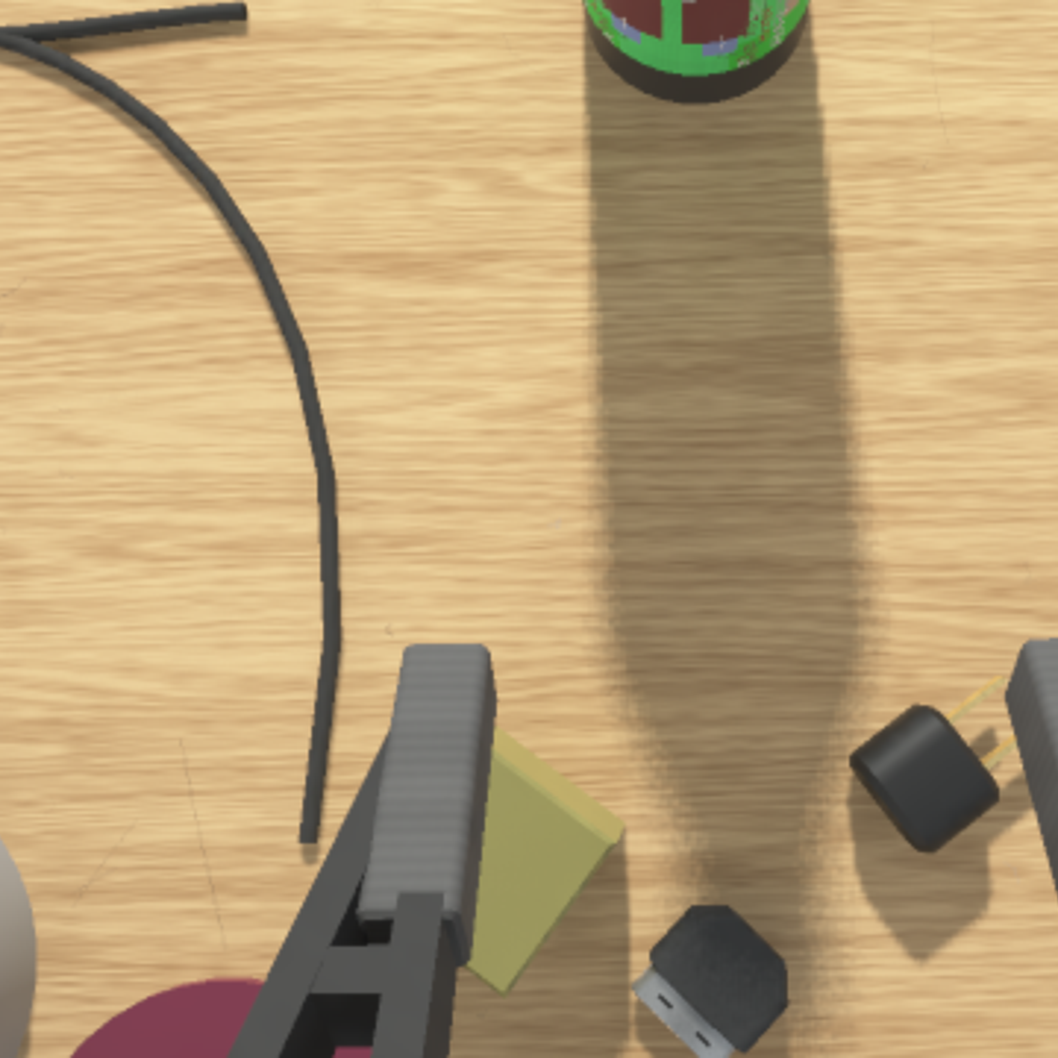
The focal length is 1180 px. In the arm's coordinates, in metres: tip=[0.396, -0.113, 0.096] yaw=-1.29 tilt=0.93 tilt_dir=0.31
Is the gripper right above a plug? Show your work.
Plug: pixel (930, 774)
Where the gripper would land, going straight down: (710, 680)
Gap right in the picture ≈ 0.047 m
Gap up in the picture ≈ -0.021 m
Picture right, in the arm's axes = (cos(yaw), sin(yaw)) = (cos(-1.29), sin(-1.29)) = (0.277, -0.961)
Picture up, in the arm's axes = (-sin(yaw), cos(yaw)) = (0.961, 0.277)
Move = gap right × picture right + gap up × picture up = 0.047 × (0.277, -0.961) + (-0.021) × (0.961, 0.277) = (-0.007, -0.051) m
New position = tip + move = (0.396, -0.113) + (-0.007, -0.051) = (0.389, -0.164) m
Length of the move = √((-0.007)² + (-0.051)²) = 0.051 m
Lined up (within 0.02 m)? 0.051 ≥ 0.02, so no
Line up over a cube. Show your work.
Cube: pixel (530, 859)
Where the gripper would land, going straight down: (710, 680)
Gap right in the picture ≈ -0.039 m
Gap up in the picture ≈ -0.037 m
Picture right, in the arm's axes = (cos(yaw), sin(yaw)) = (cos(-1.29), sin(-1.29)) = (0.277, -0.961)
Picture up, in the arm's axes = (-sin(yaw), cos(yaw)) = (0.961, 0.277)
Move = gap right × picture right + gap up × picture up = -0.039 × (0.277, -0.961) + (-0.037) × (0.961, 0.277) = (-0.046, 0.027) m
New position = tip + move = (0.396, -0.113) + (-0.046, 0.027) = (0.350, -0.086) m
Length of the move = √((-0.046)² + 0.027²) = 0.053 m
Lined up already (within 0.02 m)? 0.053 ≥ 0.02, so no
